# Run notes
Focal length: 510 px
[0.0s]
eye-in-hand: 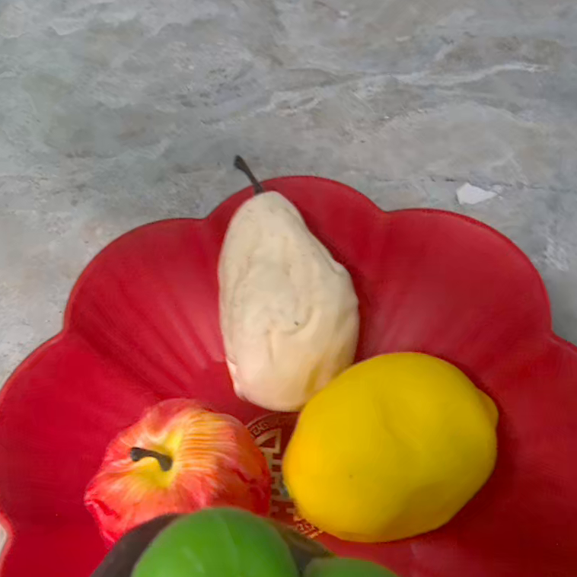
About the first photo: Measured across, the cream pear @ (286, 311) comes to 5.6cm.
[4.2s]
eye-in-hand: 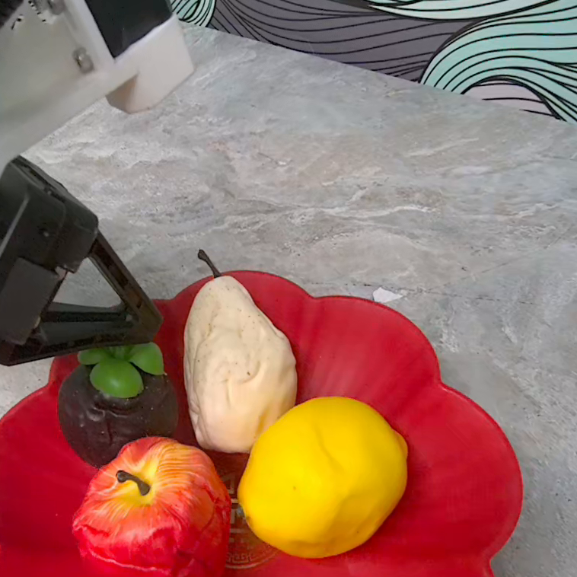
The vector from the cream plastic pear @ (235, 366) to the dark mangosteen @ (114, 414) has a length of 6.4cm.
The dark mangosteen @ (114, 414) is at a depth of 24.7cm.
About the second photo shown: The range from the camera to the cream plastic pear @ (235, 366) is 26.3cm.
